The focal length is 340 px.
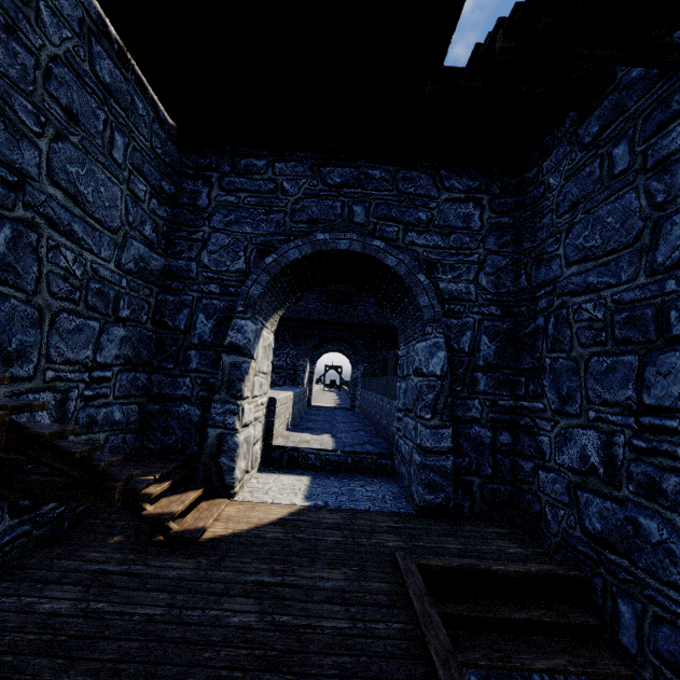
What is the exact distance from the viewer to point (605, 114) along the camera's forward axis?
166 inches

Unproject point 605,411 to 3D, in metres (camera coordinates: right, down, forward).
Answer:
(2.94, 0.79, 3.84)

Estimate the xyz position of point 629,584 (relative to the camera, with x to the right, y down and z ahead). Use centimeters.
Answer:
(282, 238, 337)

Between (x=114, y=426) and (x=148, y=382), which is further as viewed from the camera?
(x=148, y=382)

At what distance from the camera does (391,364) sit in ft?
40.8

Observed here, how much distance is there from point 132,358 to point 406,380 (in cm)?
464

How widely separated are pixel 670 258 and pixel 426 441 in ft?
11.7

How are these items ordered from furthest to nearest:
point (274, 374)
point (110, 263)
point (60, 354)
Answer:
1. point (274, 374)
2. point (110, 263)
3. point (60, 354)

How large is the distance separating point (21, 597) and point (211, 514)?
1876 mm

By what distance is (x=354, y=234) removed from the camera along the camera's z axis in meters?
5.76

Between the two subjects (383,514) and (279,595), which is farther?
(383,514)

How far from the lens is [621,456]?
3586mm

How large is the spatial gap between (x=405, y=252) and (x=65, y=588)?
580 cm

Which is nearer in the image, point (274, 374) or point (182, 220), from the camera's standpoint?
point (182, 220)

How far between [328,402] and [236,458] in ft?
81.4

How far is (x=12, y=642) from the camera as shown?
7.72 ft

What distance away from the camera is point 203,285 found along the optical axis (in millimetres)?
5710

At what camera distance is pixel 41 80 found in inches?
128

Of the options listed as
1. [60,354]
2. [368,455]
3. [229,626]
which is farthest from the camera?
[368,455]

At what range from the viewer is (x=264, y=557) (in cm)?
371

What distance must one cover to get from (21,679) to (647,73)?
7.29 meters

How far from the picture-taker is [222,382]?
529 centimetres

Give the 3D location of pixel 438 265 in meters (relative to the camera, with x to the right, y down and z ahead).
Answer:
(1.65, -1.26, 5.84)
